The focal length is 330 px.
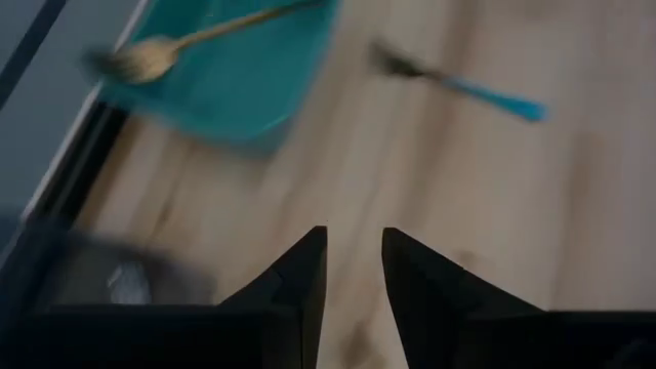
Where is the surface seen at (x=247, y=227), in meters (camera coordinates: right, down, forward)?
(-0.067, 0.032, 0.268)

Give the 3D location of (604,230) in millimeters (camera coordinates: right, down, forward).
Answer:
(235, 36, 281)

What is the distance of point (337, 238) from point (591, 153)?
24.4cm

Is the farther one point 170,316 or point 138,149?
point 138,149

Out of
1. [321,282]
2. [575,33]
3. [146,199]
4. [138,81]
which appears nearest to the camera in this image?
[321,282]

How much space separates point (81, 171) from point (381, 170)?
0.243 metres

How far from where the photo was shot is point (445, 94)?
305mm

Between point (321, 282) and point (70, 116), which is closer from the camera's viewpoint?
point (321, 282)

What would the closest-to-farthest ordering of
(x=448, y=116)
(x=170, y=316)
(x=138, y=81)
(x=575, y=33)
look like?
(x=170, y=316), (x=138, y=81), (x=448, y=116), (x=575, y=33)

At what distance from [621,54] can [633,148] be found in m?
0.098

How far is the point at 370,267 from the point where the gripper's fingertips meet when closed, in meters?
0.163

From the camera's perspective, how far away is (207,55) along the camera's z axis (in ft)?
0.980

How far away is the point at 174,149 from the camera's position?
0.923ft

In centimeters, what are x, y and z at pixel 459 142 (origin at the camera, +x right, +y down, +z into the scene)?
(11.5, -4.0, 29.4)

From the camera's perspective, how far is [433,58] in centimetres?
31.4

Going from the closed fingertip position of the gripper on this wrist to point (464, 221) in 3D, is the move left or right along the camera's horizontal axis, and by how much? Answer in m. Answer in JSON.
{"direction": "right", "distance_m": 0.103}

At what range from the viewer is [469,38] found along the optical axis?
32.1cm

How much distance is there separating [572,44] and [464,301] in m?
0.377

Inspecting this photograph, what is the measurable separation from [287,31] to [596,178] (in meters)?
0.310

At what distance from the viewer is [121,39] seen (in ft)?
0.976

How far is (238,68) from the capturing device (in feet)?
0.977

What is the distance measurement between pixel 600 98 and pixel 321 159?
271 millimetres

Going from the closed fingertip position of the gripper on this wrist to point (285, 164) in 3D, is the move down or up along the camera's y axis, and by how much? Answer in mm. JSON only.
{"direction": "up", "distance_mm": 39}

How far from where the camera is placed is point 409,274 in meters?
0.080

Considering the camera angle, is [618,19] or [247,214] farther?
[618,19]

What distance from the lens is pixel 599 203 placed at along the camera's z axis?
28.6 centimetres

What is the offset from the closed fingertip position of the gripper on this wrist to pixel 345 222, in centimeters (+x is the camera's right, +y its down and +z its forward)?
(0.3, 1.0, 16.3)
